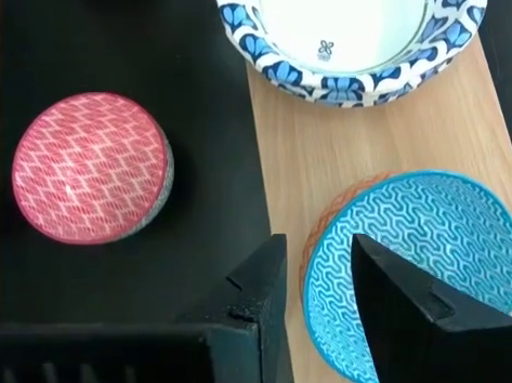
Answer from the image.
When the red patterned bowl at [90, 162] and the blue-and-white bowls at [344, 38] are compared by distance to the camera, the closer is the blue-and-white bowls.
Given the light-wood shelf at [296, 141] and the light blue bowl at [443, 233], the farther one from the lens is the light-wood shelf.
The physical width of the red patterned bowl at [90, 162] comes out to 12.0 cm.
